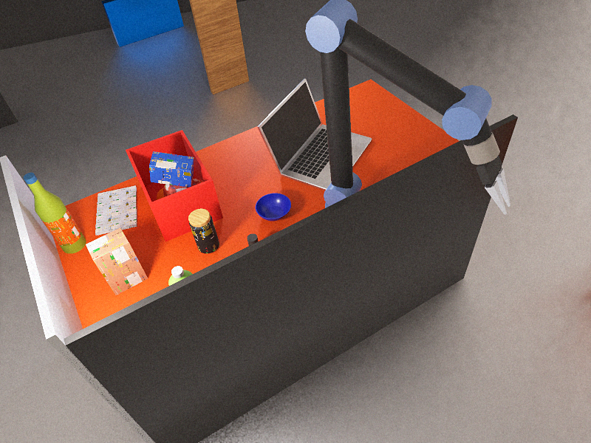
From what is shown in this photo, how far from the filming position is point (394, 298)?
1.850 meters

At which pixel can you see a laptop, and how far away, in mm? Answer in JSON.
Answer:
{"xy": [303, 139], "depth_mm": 1750}

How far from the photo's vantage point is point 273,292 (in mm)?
1358

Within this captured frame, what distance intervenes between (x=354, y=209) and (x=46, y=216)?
0.897 metres

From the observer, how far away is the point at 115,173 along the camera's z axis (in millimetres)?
2779

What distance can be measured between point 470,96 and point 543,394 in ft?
4.177

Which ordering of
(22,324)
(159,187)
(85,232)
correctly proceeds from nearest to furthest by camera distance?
(85,232) < (159,187) < (22,324)

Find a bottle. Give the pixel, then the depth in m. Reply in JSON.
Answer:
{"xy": [55, 217], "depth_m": 1.383}

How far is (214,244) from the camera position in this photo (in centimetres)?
143.7

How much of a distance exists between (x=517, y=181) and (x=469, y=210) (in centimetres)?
98.5

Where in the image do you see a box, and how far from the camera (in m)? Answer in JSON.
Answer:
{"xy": [171, 169], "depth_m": 1.425}

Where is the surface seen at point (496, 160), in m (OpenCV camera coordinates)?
(0.491, -0.149, 1.148)

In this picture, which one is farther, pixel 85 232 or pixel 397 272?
pixel 397 272

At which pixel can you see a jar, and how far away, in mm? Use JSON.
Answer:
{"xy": [204, 231], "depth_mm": 1377}

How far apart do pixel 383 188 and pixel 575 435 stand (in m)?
1.167

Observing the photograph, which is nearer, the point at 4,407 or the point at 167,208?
the point at 167,208

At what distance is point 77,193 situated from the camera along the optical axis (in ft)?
8.821

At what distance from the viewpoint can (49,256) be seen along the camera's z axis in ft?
4.393

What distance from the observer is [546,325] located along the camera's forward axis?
193.3 cm

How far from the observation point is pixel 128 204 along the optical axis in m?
1.617

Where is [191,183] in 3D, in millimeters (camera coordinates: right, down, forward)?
(-336, -123, 1516)
